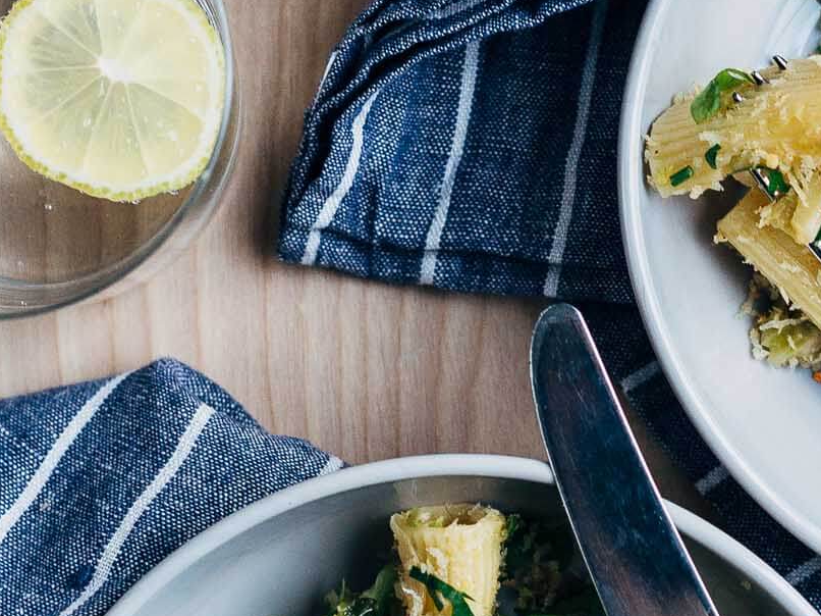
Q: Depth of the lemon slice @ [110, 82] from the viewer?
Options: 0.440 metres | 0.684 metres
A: 0.440 metres
